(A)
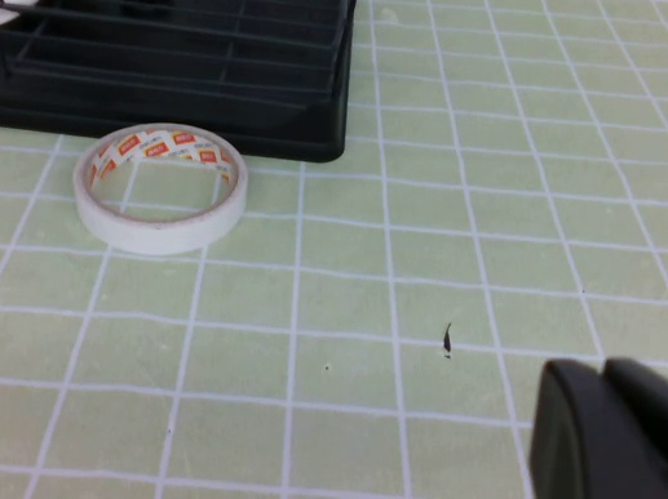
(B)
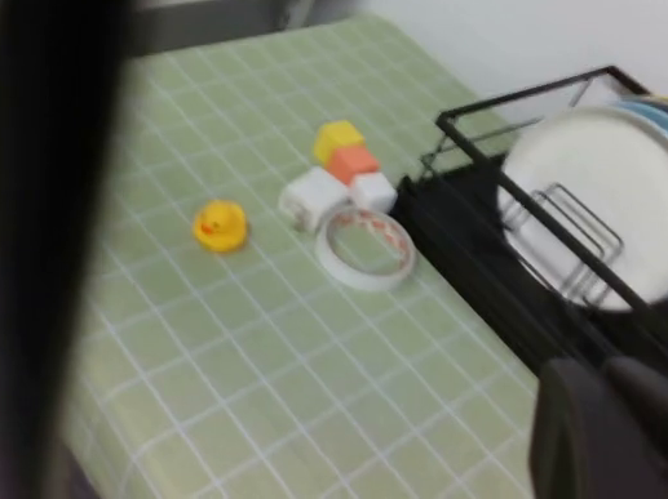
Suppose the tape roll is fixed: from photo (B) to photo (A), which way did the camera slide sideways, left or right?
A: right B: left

A

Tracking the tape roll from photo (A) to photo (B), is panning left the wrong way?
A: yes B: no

A

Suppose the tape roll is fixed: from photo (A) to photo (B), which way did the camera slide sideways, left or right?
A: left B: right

A

